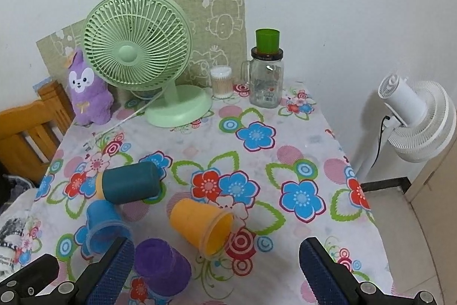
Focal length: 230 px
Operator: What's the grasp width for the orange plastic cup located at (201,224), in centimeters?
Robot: ~6.1 centimeters.
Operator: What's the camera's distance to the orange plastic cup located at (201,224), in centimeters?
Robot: ~29.4 centimeters.
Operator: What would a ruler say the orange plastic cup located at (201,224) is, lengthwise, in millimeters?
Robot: ~96 millimeters.
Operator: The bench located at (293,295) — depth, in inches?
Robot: ~11.0 inches.
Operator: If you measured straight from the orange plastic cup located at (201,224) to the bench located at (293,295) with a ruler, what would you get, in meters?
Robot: ~0.165 meters.
